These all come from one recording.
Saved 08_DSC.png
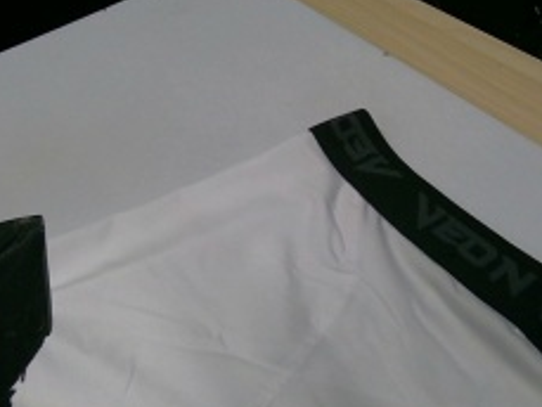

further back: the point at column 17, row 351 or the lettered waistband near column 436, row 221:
lettered waistband near column 436, row 221
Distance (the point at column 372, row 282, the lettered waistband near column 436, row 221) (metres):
0.048
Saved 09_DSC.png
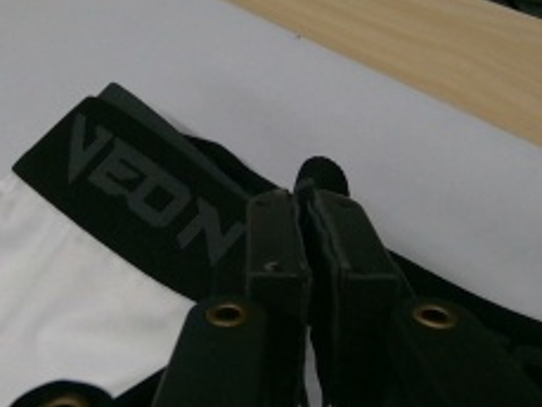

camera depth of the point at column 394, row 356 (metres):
0.072
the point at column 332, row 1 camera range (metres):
0.284
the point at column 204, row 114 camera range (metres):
0.214
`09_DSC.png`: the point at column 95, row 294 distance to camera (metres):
0.166
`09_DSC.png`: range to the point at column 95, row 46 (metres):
0.246
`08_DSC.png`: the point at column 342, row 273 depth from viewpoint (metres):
0.248
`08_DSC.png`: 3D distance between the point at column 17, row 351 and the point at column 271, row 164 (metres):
0.230
